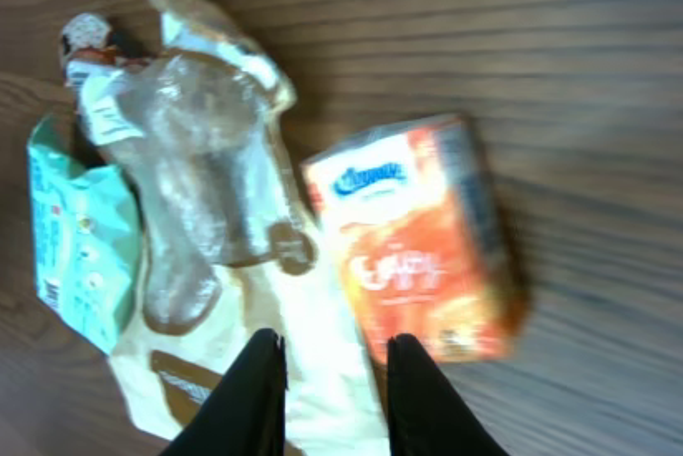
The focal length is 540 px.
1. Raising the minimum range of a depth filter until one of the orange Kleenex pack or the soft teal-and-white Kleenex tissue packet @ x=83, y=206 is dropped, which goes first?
the orange Kleenex pack
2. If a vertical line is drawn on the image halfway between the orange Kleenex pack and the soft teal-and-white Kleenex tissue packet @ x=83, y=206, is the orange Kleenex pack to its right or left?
right
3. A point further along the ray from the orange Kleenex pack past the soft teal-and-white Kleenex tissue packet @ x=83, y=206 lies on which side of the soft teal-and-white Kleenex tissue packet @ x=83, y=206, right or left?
left
